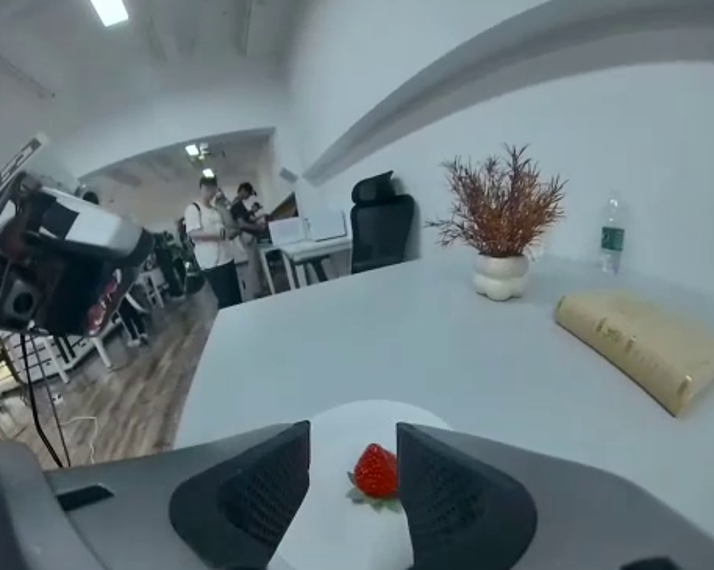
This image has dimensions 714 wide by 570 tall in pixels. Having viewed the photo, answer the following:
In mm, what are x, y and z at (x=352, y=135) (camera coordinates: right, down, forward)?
(-28, -999, 1456)

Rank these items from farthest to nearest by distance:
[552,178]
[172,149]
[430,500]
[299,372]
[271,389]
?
[172,149]
[552,178]
[299,372]
[271,389]
[430,500]

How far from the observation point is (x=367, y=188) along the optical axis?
1412 mm

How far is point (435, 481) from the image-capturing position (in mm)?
69

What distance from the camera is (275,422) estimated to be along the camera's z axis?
0.663ft

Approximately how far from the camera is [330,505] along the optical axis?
11.3 centimetres

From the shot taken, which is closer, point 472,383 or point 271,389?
point 472,383

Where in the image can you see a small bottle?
(611, 238)

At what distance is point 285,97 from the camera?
2.315m

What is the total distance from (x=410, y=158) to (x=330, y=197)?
50.09 inches

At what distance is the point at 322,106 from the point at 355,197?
874mm

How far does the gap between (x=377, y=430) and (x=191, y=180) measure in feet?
17.437

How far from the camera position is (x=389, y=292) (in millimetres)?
531

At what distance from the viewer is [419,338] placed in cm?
32.5

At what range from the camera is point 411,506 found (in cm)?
7.7

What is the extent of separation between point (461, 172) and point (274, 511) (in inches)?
18.87

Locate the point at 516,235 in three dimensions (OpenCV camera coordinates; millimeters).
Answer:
(266, -89, 355)

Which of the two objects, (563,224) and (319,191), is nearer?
(563,224)
